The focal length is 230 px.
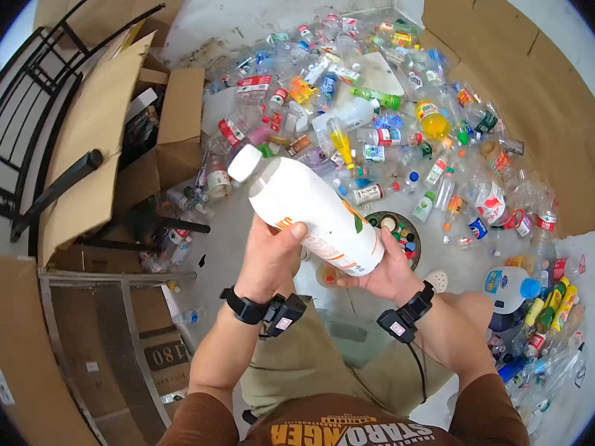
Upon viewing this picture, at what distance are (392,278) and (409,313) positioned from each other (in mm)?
70

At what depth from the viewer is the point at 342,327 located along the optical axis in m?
0.833

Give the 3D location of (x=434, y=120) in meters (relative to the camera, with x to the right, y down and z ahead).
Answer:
(0.553, -0.417, 0.741)

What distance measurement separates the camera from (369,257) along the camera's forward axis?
309 millimetres

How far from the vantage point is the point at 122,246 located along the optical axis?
3.201ft

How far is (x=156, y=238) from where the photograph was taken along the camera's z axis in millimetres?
1001

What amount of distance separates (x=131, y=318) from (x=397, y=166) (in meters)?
1.096

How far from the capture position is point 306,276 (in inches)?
36.36

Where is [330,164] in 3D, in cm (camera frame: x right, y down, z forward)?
(13.2, -23.3, 89.0)

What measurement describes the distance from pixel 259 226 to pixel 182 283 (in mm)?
953

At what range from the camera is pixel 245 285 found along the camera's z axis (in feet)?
0.898

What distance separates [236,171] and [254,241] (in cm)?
8.9

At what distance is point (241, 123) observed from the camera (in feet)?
3.057

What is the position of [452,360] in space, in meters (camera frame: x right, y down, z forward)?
(0.248, 0.220, 0.255)

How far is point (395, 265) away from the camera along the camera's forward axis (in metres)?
0.320

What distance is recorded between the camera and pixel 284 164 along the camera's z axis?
9.37 inches

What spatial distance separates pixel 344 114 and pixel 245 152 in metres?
0.731

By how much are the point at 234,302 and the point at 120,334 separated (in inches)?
25.76
